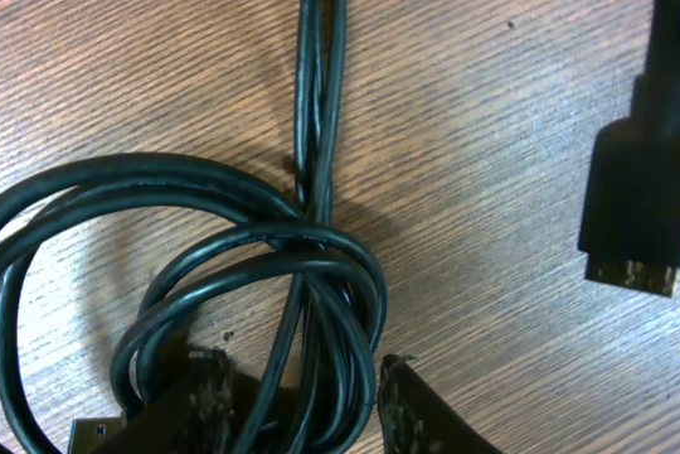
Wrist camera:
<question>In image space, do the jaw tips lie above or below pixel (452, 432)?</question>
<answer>Above.</answer>
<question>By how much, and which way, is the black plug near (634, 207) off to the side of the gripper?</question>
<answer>4.9 cm right.</answer>
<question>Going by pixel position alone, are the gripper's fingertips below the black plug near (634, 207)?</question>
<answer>Yes.</answer>
